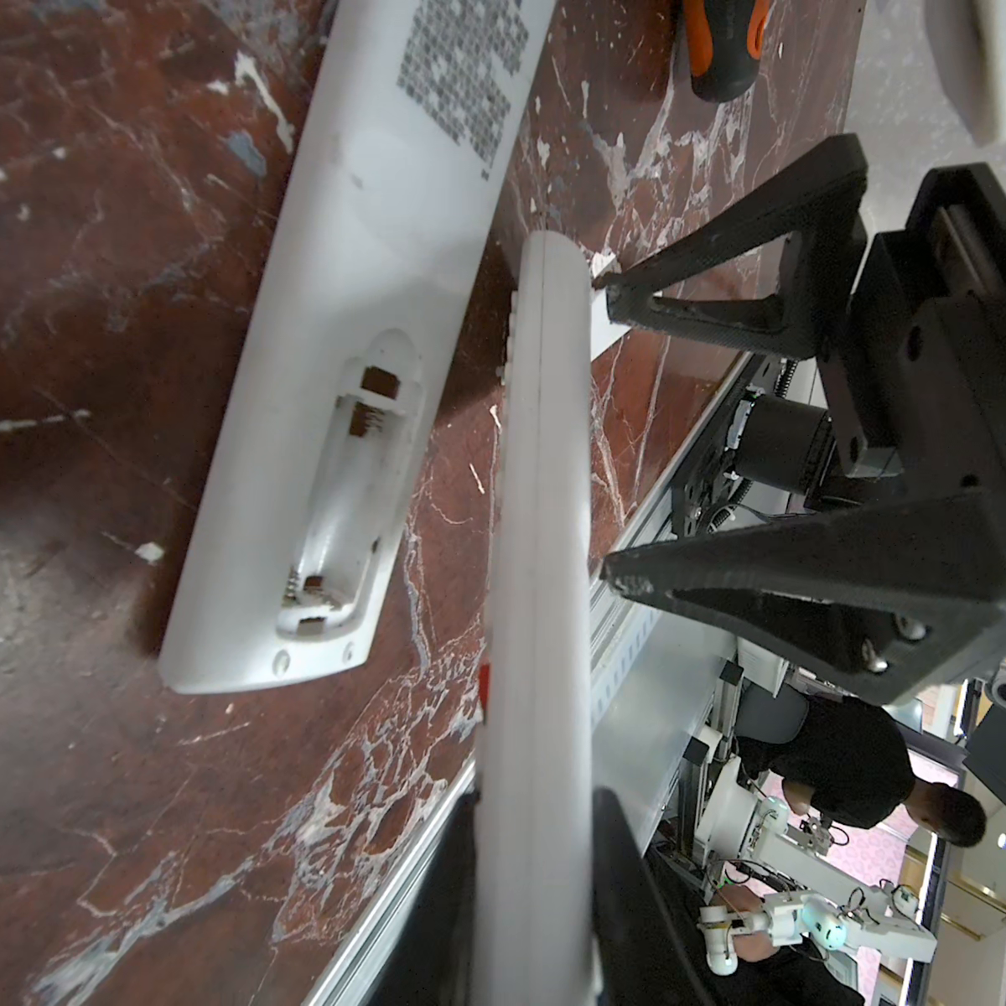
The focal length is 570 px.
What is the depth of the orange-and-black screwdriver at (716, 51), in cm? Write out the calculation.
Real size: about 2.8 cm
Endpoints: (688, 51), (761, 51)
Size in pixels = 761 - 688 = 73 px
Distance from the camera = focal length * real size / size in pixels = 570 * 2.8 / 73 = 21.9 cm
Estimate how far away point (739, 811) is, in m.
0.947
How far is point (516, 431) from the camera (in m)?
0.120
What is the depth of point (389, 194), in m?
0.118
